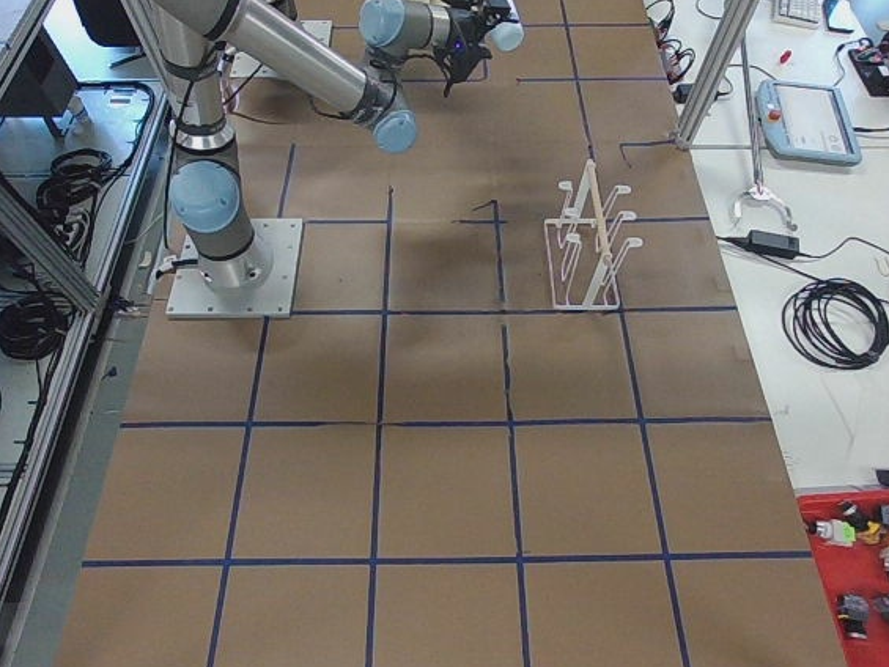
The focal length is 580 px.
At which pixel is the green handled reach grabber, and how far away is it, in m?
(759, 191), 1.412 m
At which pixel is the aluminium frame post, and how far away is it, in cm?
(745, 3), 110.1 cm
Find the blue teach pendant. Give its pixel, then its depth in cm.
(798, 121), 151.5 cm
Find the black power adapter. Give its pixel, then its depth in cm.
(767, 243), 133.2 cm
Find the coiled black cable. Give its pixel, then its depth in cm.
(839, 323), 123.5 cm
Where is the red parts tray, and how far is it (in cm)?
(866, 543), 100.8 cm
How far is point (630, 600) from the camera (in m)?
0.91
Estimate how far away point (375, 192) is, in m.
1.34
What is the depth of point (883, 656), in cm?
93.0
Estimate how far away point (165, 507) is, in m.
0.99
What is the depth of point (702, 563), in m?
0.94
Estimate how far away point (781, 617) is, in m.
0.89
